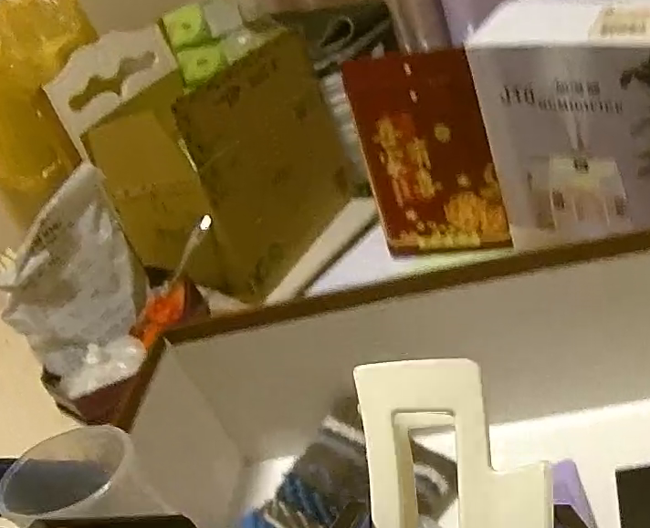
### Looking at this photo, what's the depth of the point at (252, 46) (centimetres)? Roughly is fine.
130 centimetres

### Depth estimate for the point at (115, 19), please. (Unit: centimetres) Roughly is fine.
166 centimetres

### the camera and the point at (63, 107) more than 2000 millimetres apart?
No

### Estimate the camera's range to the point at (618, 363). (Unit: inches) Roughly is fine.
13 inches

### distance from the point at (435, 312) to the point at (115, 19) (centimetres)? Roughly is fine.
160 centimetres

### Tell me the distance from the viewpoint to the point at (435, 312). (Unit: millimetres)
340 millimetres

